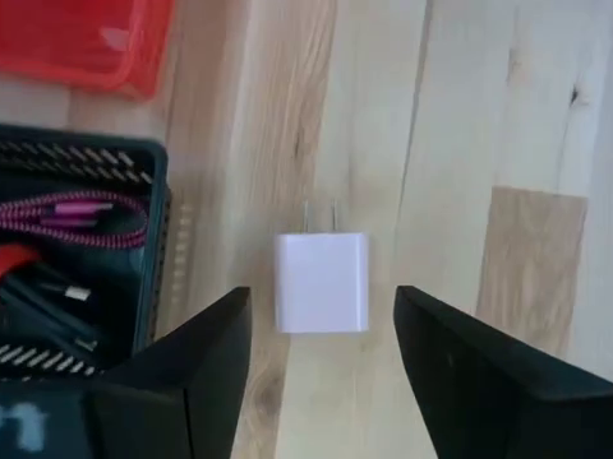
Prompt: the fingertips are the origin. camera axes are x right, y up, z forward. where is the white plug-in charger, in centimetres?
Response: (0.3, 0.3, 6.6)

